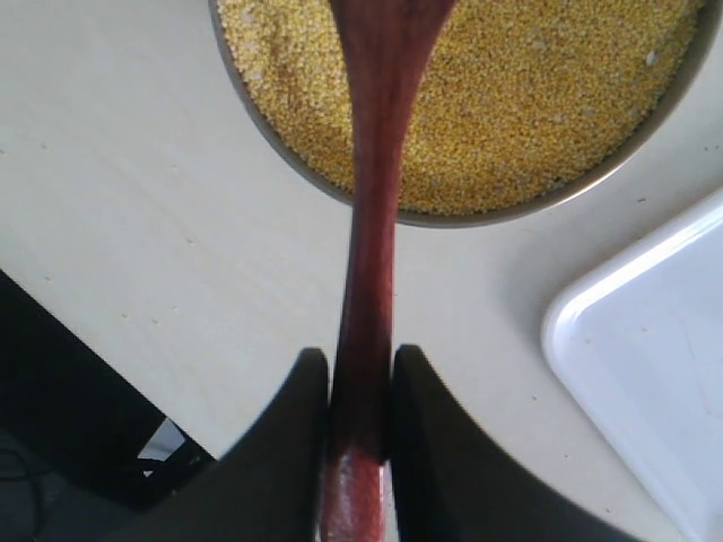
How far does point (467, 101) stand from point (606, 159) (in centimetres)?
4.9

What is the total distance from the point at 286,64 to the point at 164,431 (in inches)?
15.29

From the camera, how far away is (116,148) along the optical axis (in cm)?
25.6

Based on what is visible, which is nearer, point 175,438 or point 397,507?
point 397,507

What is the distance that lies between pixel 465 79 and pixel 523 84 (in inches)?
0.74

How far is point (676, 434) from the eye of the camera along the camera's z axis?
0.287 meters

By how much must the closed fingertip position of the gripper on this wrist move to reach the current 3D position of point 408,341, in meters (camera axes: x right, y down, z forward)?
(0.025, 0.015, 0.159)

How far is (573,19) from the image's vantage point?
17.7 cm

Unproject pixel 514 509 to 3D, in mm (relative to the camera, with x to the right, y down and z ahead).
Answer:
(18, 31, 65)

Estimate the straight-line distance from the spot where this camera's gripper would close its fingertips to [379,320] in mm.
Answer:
25

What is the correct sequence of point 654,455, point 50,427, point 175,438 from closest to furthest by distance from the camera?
point 654,455, point 50,427, point 175,438

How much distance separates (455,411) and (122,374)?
0.251 meters

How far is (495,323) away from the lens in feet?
0.898

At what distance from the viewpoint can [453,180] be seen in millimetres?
191

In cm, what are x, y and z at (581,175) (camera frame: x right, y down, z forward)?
(7.4, -2.4, 18.7)

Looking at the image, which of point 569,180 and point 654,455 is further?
point 654,455

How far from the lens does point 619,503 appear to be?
304 millimetres

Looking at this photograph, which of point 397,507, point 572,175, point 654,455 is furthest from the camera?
point 654,455

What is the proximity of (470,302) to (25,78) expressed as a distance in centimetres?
22.7

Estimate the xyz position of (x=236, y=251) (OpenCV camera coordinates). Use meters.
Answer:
(-0.059, 0.002, 0.269)

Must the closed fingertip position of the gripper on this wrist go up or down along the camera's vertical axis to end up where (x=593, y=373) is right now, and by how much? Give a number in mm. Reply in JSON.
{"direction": "down", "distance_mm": 31}

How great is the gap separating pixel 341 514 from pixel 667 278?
0.716ft

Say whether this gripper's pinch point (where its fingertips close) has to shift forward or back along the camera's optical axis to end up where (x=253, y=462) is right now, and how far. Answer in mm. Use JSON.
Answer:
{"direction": "back", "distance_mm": 45}

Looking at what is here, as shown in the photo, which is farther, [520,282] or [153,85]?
[520,282]

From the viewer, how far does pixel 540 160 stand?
187 millimetres

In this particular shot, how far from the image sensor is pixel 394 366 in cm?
10.8

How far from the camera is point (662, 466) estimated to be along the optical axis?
0.292m
